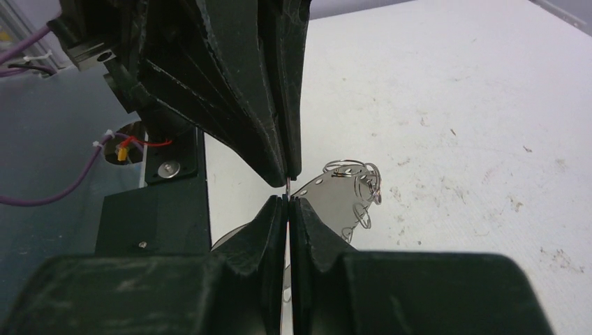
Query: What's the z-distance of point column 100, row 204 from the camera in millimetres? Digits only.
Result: 388
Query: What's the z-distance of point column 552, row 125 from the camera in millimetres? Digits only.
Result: 417
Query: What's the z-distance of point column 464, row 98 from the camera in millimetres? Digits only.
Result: 464
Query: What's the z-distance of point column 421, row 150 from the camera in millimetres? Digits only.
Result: 406
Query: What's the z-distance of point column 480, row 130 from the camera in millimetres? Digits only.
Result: 419
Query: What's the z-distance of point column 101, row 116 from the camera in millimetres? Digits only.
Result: 499
